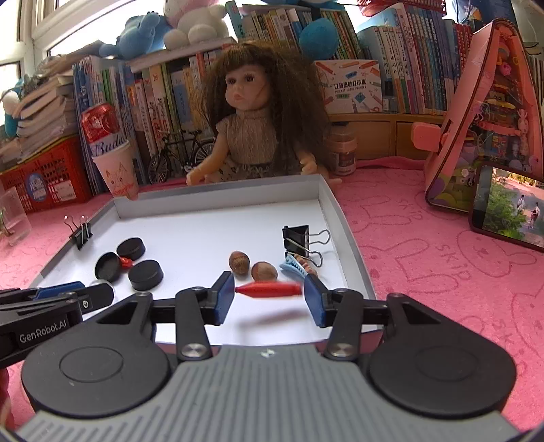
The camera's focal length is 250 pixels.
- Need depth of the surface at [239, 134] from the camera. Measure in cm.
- about 35.4 centimeters
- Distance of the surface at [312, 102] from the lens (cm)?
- about 30.5 centimeters
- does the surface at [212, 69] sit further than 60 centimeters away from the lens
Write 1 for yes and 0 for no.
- 0
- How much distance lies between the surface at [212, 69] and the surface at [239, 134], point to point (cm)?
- about 10.8 centimeters
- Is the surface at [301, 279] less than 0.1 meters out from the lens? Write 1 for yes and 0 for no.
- 0
